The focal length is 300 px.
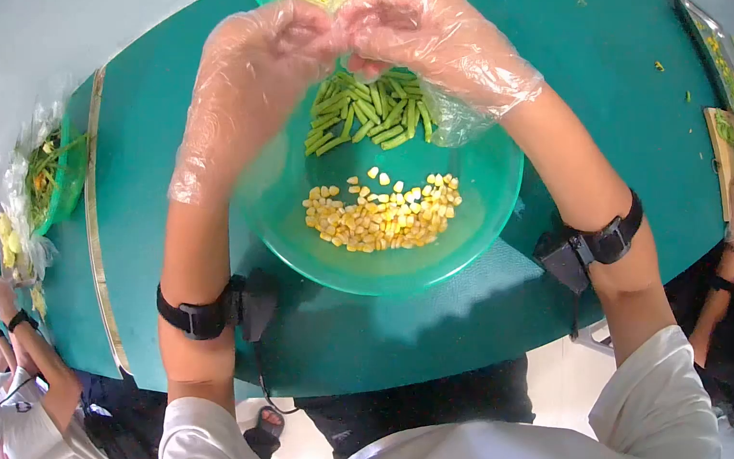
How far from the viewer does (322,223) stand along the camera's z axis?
0.900 feet

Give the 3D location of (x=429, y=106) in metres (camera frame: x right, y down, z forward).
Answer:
(0.046, -0.089, 0.199)

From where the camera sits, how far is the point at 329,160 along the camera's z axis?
0.291 meters

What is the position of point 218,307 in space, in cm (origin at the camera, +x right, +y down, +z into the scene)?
(-12.0, 6.4, 21.4)

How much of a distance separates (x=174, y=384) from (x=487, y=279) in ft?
1.090

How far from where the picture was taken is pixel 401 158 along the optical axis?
0.287 meters

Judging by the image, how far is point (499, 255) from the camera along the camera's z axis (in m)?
0.283

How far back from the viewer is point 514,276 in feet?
0.928

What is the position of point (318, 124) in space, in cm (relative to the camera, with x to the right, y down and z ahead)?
(-4.9, -10.7, 28.6)

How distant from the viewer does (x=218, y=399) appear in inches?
9.21

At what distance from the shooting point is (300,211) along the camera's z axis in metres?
0.275

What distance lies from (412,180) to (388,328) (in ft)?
0.492

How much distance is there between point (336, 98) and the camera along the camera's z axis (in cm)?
28.1

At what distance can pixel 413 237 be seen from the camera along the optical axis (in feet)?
0.885

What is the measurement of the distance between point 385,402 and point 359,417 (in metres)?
0.051
